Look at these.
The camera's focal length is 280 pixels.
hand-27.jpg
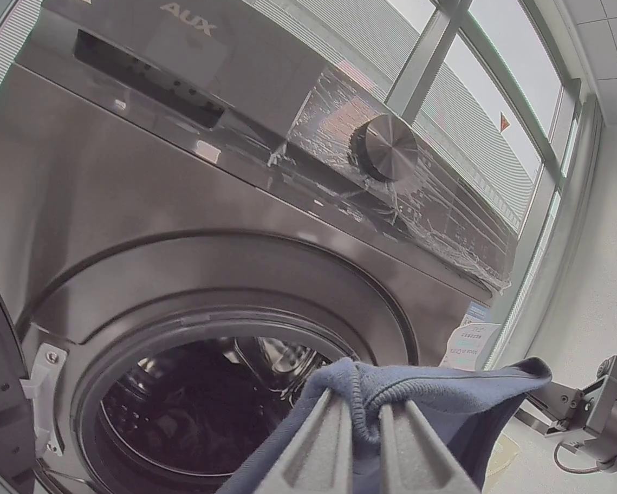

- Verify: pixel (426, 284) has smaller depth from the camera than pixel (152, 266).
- no
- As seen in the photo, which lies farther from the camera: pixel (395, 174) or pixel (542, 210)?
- It would be pixel (542, 210).
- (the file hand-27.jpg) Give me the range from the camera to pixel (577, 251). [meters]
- Looks like 1.66 metres.
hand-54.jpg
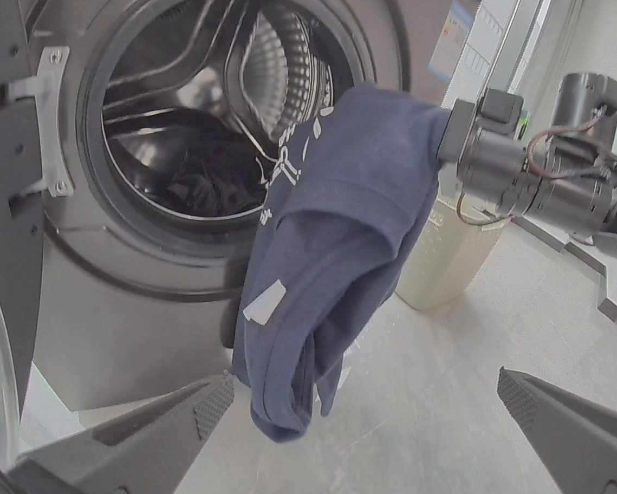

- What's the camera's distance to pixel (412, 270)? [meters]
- That's 0.80 metres.
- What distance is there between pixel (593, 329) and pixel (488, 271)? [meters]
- I'd say 0.66 metres.
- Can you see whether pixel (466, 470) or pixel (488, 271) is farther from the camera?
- Pixel (488, 271) is the more distant one.
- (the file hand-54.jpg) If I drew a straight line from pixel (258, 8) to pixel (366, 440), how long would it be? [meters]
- It comes to 0.83 metres.
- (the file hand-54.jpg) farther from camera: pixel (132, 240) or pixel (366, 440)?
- It's pixel (366, 440).
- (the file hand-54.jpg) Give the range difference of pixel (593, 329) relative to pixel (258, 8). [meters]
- Close to 0.50 metres.
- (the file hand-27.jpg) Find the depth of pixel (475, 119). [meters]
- I'd say 1.25 metres.
